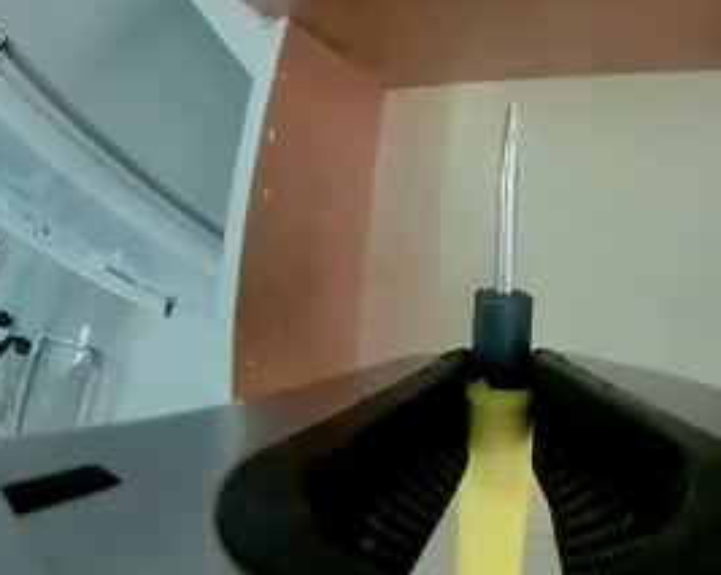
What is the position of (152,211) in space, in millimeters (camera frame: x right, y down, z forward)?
(-247, -76, 491)

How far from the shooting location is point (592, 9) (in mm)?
129

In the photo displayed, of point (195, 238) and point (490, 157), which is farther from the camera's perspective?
point (195, 238)

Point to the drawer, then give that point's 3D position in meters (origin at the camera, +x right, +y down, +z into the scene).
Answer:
[319, 214], at (-0.023, -0.040, 0.236)

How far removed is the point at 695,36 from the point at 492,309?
0.559 feet

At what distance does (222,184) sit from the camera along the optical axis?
0.572 metres

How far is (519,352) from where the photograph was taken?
0.356ft

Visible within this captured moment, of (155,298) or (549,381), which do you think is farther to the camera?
(155,298)

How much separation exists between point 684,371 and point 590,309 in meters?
0.061

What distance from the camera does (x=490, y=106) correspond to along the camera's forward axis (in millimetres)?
220

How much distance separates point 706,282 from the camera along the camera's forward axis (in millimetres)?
161

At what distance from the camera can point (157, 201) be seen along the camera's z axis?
0.495 metres

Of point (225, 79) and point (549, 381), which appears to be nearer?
point (549, 381)

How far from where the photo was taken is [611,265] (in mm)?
189

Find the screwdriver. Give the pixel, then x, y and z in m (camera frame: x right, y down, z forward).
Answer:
(492,527), at (0.036, 0.078, 0.125)

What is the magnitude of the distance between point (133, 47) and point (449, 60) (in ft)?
1.350

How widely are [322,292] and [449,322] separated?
0.075 meters

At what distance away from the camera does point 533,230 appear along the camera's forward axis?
21.1 cm

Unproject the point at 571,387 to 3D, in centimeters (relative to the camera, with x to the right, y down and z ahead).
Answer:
(4.6, 2.5, 8.7)
